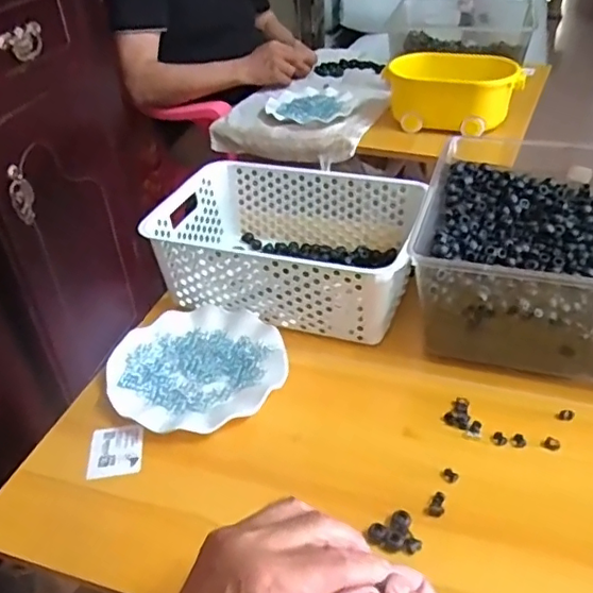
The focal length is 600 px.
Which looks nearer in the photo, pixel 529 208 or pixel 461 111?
pixel 529 208

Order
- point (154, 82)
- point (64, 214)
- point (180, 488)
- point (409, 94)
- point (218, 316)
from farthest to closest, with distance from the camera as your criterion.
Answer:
point (154, 82)
point (409, 94)
point (64, 214)
point (218, 316)
point (180, 488)

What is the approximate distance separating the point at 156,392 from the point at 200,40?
1.02m

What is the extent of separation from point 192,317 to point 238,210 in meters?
0.20

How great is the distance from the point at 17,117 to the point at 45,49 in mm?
116

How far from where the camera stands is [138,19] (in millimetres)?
1334

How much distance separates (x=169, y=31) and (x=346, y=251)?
2.692 feet

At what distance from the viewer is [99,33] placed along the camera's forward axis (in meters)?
1.01

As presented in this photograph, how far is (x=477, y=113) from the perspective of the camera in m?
1.07

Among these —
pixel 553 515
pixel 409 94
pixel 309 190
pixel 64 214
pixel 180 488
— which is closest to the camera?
pixel 553 515

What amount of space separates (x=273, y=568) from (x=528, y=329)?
17.71 inches

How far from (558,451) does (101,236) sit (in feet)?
2.81

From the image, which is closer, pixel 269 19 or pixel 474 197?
pixel 474 197

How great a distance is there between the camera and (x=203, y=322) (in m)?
0.70

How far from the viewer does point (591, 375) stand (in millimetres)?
611

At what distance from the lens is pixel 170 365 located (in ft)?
2.15

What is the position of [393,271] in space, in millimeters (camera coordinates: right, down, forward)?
(98, -25, 612)

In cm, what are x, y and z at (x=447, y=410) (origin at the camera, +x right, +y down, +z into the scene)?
(14.8, 11.2, 59.3)

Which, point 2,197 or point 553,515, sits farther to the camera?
point 2,197

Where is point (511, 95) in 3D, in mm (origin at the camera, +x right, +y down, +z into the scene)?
(389, -364, 1095)

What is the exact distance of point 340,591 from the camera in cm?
33.5

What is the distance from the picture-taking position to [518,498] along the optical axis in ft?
1.68

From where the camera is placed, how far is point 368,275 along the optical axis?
61.1 centimetres
